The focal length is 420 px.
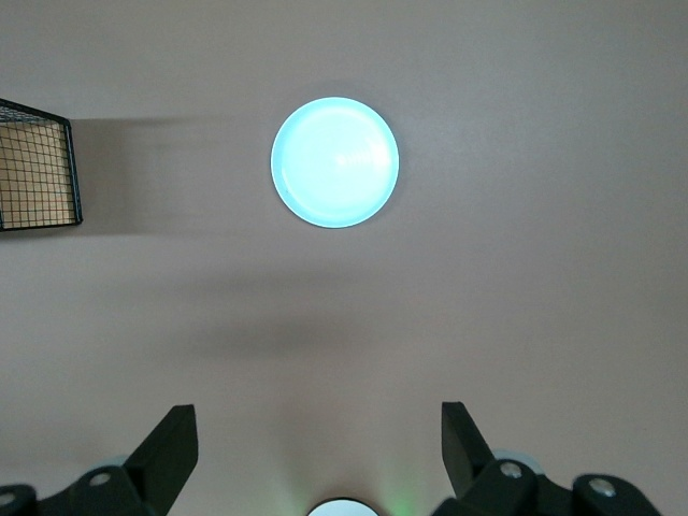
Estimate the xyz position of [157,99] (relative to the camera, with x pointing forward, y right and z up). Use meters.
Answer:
(0.609, -0.279, 0.236)

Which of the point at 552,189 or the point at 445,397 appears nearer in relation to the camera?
the point at 552,189

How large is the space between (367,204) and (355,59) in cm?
20.7

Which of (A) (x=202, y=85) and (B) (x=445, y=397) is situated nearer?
(A) (x=202, y=85)

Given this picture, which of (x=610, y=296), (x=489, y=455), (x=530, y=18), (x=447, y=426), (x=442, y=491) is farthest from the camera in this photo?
(x=442, y=491)

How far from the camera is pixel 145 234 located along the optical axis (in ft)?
2.104

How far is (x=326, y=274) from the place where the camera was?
642 mm

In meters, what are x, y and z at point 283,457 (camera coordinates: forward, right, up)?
(0.693, -0.106, -0.331)

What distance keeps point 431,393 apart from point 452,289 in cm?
17.3

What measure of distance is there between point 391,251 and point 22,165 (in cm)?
56.3

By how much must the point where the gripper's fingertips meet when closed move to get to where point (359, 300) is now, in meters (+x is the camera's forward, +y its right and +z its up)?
(0.482, 0.031, -0.003)

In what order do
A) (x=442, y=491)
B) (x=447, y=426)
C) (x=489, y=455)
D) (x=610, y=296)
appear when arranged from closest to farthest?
(x=489, y=455) → (x=447, y=426) → (x=610, y=296) → (x=442, y=491)

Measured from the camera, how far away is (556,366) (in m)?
0.652

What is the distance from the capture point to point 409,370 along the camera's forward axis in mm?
661

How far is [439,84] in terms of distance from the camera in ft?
1.946

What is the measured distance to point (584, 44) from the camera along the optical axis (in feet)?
1.895

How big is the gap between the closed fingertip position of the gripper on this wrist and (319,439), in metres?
0.574

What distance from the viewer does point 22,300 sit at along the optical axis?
26.13 inches

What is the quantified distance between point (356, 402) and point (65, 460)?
512mm

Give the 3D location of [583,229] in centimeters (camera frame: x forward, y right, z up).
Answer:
(61.7, 35.3, 4.5)

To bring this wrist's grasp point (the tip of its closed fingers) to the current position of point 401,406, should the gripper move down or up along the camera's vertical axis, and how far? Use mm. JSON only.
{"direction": "down", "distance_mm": 178}

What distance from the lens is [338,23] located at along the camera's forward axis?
585 mm

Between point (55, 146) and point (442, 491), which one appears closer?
point (55, 146)

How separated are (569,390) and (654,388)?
13.3cm

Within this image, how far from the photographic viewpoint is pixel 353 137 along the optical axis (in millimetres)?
608

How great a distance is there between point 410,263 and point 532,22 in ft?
1.249

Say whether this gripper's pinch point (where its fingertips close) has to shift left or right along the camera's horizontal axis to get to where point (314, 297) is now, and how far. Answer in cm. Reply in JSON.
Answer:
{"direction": "left", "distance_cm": 3.9}
